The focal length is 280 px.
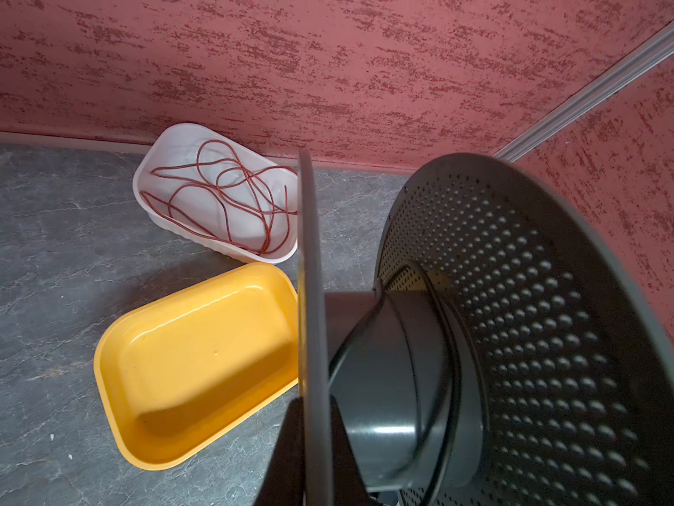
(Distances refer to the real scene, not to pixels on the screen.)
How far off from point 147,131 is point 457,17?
490 mm

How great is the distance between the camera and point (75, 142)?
1.301 feet

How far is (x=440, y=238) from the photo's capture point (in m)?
0.129

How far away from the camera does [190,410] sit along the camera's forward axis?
355 millimetres

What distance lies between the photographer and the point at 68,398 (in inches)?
12.06

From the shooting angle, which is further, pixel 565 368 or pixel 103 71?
pixel 103 71

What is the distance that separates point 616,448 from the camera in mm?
65

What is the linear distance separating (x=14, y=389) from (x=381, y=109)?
0.634 meters

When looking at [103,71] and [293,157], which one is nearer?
[103,71]

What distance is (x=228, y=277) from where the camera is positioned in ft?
1.238

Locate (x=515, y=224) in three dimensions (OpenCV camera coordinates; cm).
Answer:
(5.3, -0.8, 9.1)

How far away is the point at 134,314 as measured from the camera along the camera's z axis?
312 millimetres

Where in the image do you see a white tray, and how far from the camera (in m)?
[154,161], 0.392 m

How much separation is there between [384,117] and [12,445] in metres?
0.674

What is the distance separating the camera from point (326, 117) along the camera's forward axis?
19.98 inches

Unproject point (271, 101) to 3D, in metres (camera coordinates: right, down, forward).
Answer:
(-0.107, -0.226, 0.447)

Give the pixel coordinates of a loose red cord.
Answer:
(216,193)

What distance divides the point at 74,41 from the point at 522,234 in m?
0.474
